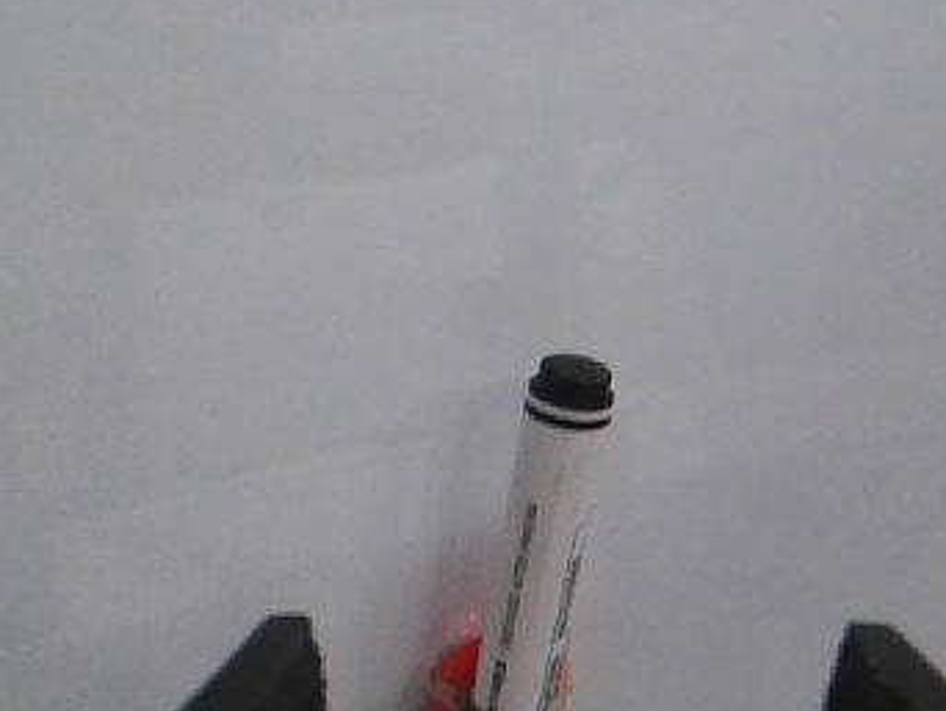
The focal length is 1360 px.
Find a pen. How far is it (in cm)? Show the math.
Position in the image: (565, 421)
Edges: (478, 665), (560, 680)
Size in the image = √((560 - 478)² + (680 - 665)²) = 83 px
Physical size ≈ 1.5 cm
Distance = focal length · physical size / size in the image = 1360 · 1.5 / 83 = 24.6 cm
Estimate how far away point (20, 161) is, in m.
0.201
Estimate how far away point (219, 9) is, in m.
0.206
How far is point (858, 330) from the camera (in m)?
0.279
